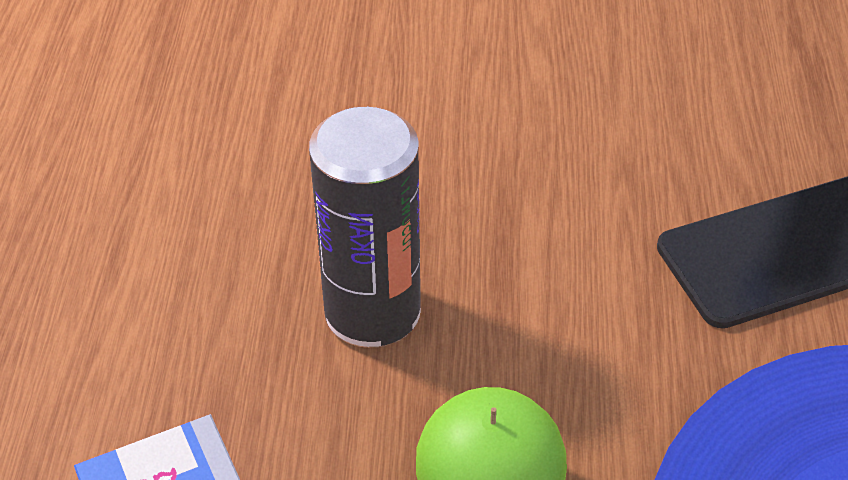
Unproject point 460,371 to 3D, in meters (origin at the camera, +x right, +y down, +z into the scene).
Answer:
(0.020, 0.070, 0.739)

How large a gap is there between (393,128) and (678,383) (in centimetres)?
20.8

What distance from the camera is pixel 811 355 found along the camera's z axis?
72.5 cm

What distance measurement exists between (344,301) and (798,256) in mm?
262

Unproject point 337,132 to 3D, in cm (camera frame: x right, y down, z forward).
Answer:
(-4.2, -5.2, 67.0)

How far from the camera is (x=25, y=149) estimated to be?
2.812 ft

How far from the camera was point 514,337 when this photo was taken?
0.75 meters

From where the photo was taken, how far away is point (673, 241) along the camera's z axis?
2.592 ft

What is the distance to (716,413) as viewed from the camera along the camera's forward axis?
0.70m

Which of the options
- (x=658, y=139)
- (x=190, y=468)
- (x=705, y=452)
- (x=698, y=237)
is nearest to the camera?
(x=190, y=468)

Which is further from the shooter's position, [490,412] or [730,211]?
[730,211]

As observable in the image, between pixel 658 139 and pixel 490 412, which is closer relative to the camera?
pixel 490 412

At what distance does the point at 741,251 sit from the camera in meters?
0.79

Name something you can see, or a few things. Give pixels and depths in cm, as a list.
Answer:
- can (367, 224): 67.3 cm

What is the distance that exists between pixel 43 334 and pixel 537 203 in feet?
0.96

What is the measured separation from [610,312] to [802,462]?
134mm

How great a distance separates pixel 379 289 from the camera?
0.71 metres

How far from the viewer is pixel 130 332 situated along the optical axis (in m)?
0.76
